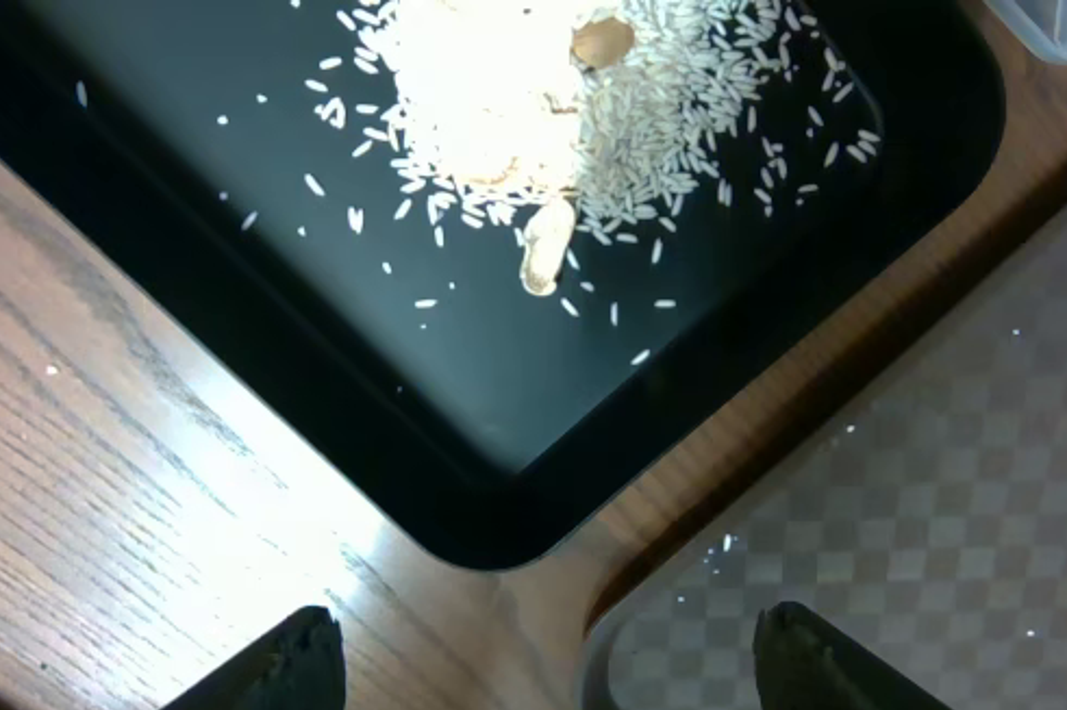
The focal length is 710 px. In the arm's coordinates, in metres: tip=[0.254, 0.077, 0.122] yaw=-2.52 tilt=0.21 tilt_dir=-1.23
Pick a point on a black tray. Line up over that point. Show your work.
Black tray: at (487, 420)
Going straight down, the gripper lands at: (517, 394)
Offset right in the image ≈ -0.009 m
Offset up in the image ≈ -0.008 m
Image right, in the arm's axes = (cos(yaw), sin(yaw)) = (cos(-2.52), sin(-2.52)) = (-0.813, -0.582)
Image up, in the arm's axes = (-sin(yaw), cos(yaw)) = (0.582, -0.813)
Move = offset right × image right + offset up × image up = -0.009 × (-0.813, -0.582) + (-0.008) × (0.582, -0.813) = (0.003, 0.012) m
New position = tip + move = (0.254, 0.077) + (0.003, 0.012) = (0.257, 0.089) m
Length of the move = √(0.003² + 0.012²) = 0.012 m
Lined up to begin with (within 0.02 m)? 0.012 < 0.02, so yes
